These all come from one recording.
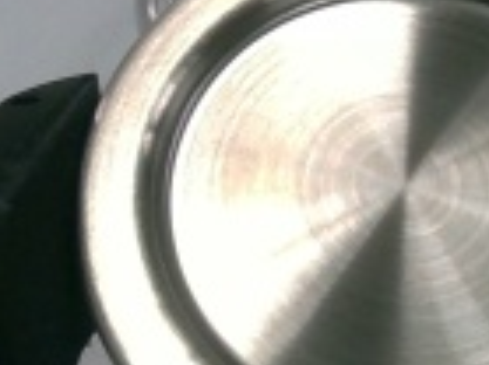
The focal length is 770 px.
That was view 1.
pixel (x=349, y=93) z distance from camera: 0.089 m.
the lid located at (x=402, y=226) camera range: 0.083 m.
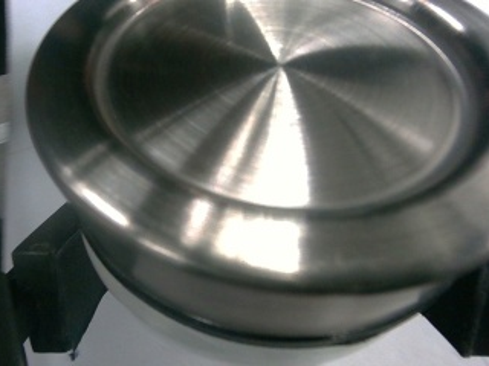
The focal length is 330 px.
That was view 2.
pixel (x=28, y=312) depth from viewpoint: 0.060 m.
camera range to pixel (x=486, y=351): 0.081 m.
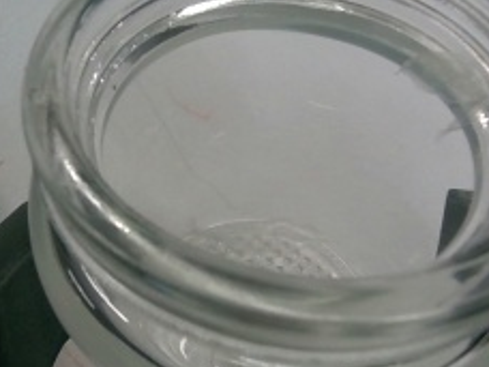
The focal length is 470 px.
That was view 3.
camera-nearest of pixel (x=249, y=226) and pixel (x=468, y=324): Pixel (x=468, y=324).
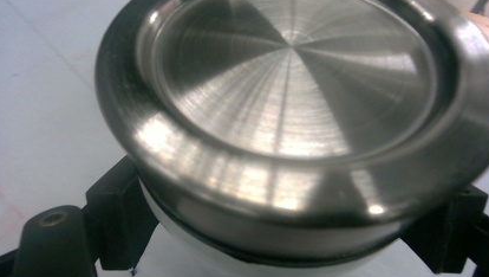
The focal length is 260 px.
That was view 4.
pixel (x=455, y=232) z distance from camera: 0.068 m.
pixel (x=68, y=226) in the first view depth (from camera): 0.092 m.
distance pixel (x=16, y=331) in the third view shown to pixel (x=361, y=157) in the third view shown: 0.187 m.
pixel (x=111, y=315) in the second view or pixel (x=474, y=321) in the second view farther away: Pixel (x=111, y=315) in the second view.
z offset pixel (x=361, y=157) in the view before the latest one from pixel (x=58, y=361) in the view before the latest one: 0.060 m.
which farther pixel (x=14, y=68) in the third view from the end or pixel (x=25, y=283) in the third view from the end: Pixel (x=14, y=68) in the third view from the end.
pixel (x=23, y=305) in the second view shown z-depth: 0.060 m.
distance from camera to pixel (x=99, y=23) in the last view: 0.291 m.
